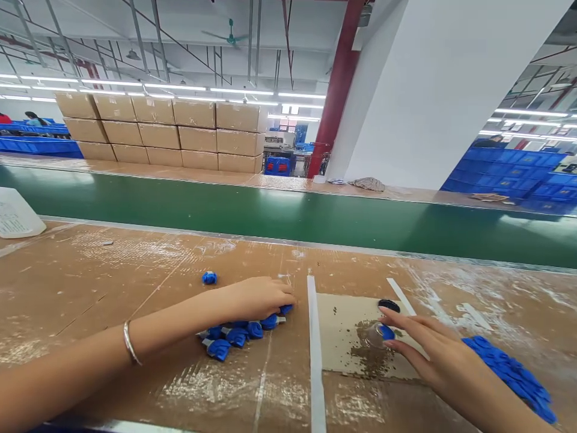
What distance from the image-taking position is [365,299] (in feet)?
1.205

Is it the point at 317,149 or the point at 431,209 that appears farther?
the point at 317,149

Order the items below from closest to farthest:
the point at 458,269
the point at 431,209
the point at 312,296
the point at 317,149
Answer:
the point at 312,296
the point at 458,269
the point at 431,209
the point at 317,149

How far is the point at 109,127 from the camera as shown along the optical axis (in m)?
1.457

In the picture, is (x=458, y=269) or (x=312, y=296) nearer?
(x=312, y=296)

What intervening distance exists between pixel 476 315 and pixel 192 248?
2.014 feet

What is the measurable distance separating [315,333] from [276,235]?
5.393 feet

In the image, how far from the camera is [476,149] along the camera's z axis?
183.2 cm

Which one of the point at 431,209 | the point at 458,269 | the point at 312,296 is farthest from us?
the point at 431,209

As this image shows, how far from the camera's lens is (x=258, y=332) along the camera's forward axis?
0.901ft

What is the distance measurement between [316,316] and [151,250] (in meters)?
0.415

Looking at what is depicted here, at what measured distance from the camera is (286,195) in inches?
76.09

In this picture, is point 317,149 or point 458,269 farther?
point 317,149

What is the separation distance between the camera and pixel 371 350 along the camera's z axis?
281 mm

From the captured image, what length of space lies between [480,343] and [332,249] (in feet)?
1.046

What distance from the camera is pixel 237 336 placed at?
0.852ft

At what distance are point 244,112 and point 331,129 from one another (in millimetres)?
872

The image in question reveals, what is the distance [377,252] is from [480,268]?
0.260 m

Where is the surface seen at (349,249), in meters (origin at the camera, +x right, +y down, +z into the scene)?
(0.166, 0.121, 0.544)

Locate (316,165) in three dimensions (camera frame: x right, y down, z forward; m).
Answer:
(0.281, -0.704, 2.038)

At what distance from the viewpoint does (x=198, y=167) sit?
5.191ft

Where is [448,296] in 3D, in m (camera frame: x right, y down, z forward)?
(0.328, 0.218, 0.417)

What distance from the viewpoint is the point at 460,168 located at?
1842 millimetres
